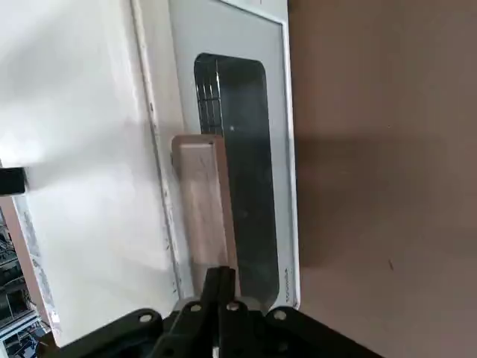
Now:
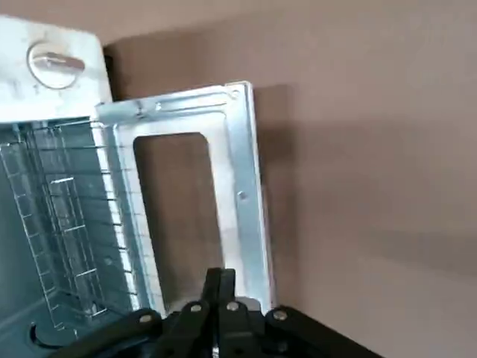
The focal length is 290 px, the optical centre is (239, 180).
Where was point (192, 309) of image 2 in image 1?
on the gripper
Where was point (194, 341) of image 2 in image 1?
on the gripper
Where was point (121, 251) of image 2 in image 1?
[278, 199]
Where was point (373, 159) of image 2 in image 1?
out of view
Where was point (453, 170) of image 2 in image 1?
out of view
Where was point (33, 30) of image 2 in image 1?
out of view
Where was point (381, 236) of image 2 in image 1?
out of view
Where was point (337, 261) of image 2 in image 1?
out of view
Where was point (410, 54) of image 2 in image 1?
out of view
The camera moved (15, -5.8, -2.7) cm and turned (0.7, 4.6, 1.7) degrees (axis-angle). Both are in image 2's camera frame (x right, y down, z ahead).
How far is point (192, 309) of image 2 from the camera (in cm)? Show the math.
In image 1: it moves with the camera, so can't triangulate
Estimated depth ≈ 10.7 cm
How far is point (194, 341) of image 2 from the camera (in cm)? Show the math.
In image 1: it moves with the camera, so can't triangulate
Estimated depth ≈ 8.8 cm
